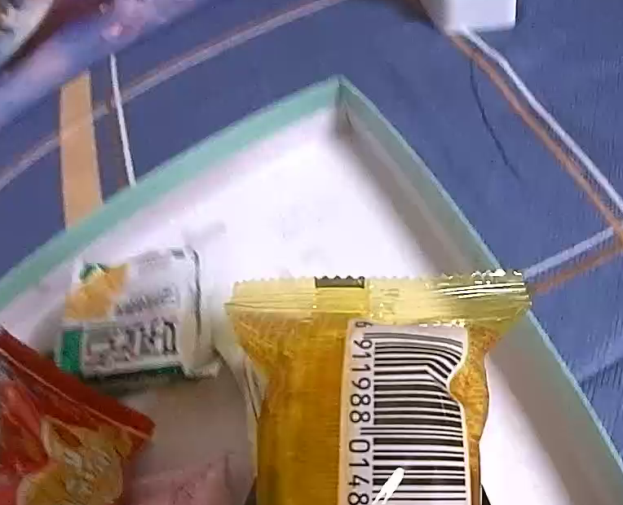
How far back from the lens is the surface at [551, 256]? Approximately 18.7 centimeters.
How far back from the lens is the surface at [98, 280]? Approximately 19.8 centimeters.
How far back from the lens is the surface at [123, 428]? Approximately 14.8 centimeters.
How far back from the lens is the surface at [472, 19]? Approximately 25.7 centimeters.
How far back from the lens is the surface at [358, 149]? Approximately 22.9 centimeters.
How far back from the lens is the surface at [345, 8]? Approximately 29.6 centimeters.
